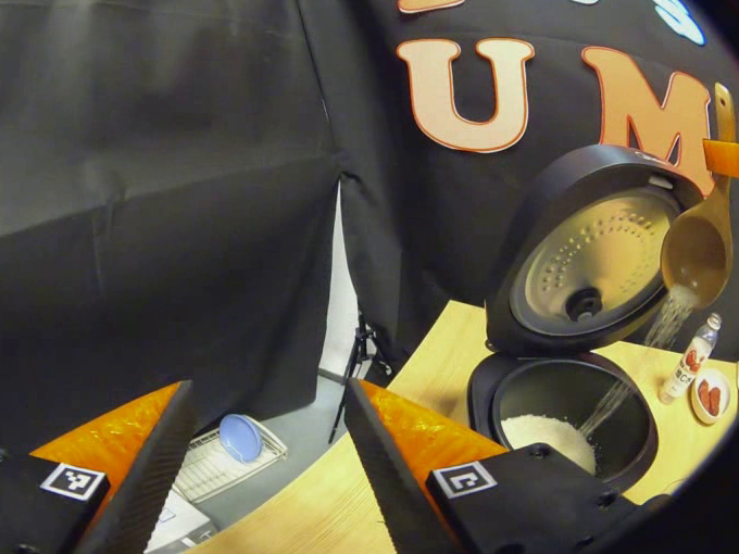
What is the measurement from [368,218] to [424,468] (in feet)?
3.17

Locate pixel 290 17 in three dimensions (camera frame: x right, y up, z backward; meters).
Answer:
(-0.150, 0.812, -0.694)

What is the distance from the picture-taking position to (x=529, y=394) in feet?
1.17

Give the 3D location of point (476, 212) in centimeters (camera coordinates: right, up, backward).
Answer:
(27.0, 16.9, -81.4)

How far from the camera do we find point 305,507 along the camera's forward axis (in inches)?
12.35

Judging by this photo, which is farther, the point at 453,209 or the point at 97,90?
the point at 453,209

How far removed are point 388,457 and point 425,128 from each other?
33.49 inches

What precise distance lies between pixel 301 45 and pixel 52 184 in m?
0.79

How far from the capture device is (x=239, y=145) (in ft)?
1.94

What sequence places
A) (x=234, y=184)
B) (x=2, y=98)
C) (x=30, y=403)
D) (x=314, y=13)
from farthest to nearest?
(x=314, y=13)
(x=234, y=184)
(x=30, y=403)
(x=2, y=98)

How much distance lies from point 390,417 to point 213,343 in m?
0.67

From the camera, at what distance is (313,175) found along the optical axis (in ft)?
2.70

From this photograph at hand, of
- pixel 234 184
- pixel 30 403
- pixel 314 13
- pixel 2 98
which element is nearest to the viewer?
pixel 2 98

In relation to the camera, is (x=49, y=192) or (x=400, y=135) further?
(x=400, y=135)

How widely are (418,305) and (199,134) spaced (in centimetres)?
82.8

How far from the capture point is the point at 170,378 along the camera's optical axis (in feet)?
1.95

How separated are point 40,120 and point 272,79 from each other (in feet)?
1.79

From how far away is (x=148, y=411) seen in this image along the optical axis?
4.07 inches

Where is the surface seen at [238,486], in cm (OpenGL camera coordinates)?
(-38.9, -87.4, -97.9)

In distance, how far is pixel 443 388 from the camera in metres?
0.56

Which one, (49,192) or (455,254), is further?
(455,254)

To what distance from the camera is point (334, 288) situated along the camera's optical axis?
1175mm

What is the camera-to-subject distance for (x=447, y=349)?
0.67 meters
